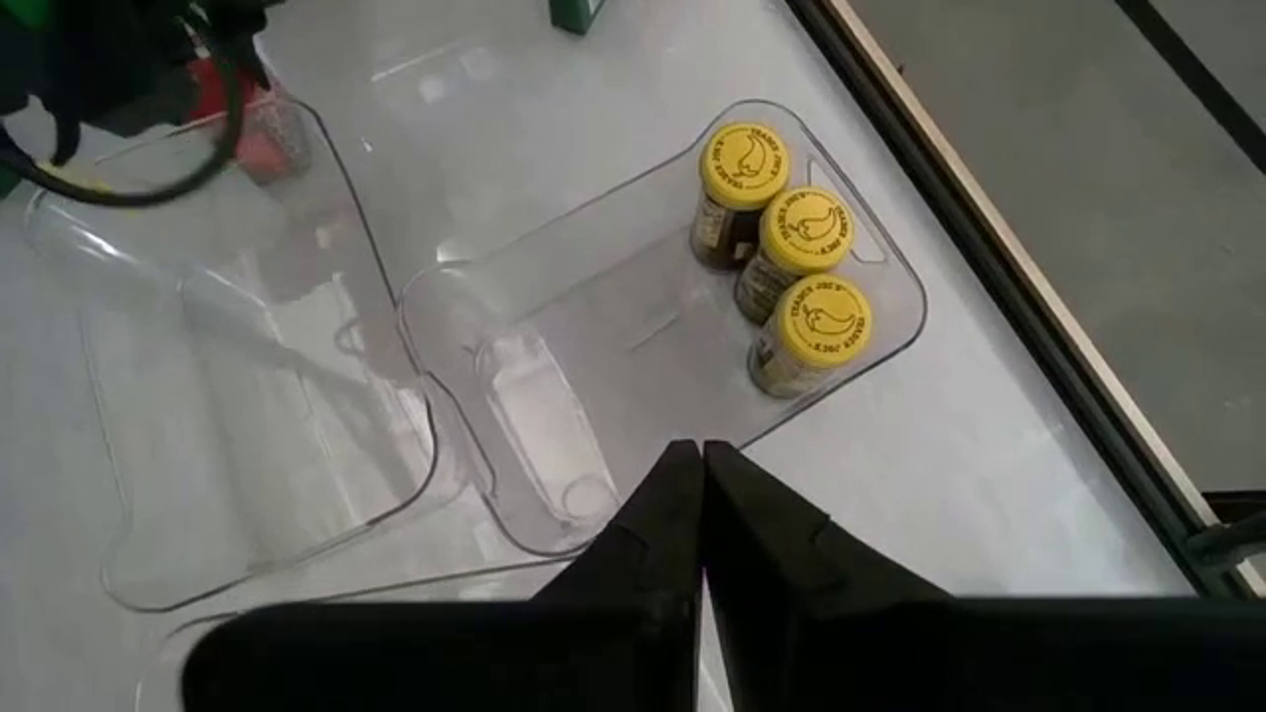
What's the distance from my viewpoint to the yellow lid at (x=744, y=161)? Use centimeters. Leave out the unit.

35.5

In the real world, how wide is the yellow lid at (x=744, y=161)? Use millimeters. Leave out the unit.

49

